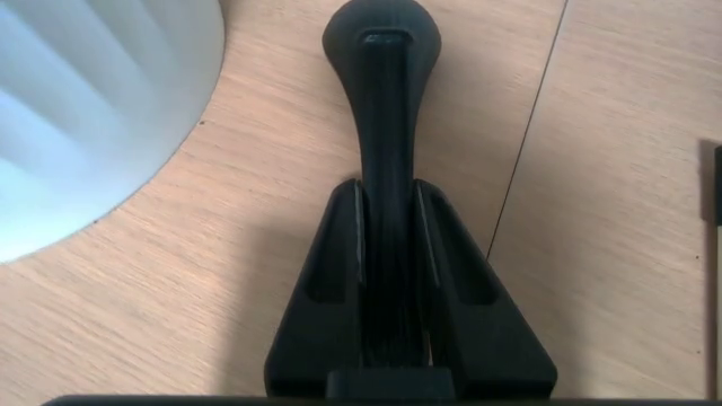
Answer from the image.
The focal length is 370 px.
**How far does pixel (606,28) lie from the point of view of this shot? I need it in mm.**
149mm

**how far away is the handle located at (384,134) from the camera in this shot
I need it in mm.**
124mm

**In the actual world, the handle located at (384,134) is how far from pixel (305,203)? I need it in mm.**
43mm

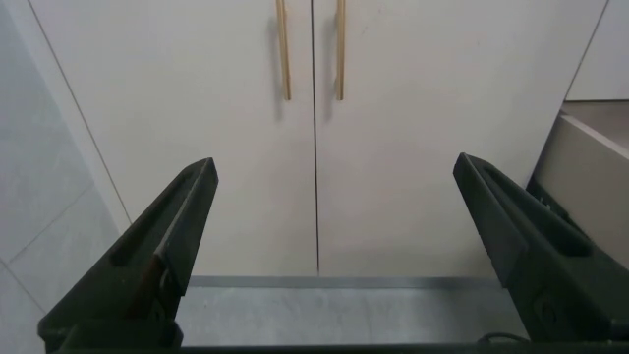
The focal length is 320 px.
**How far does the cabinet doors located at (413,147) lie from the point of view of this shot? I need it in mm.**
541mm

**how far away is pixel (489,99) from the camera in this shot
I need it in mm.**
490mm

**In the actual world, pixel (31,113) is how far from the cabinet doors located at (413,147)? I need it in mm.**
593mm

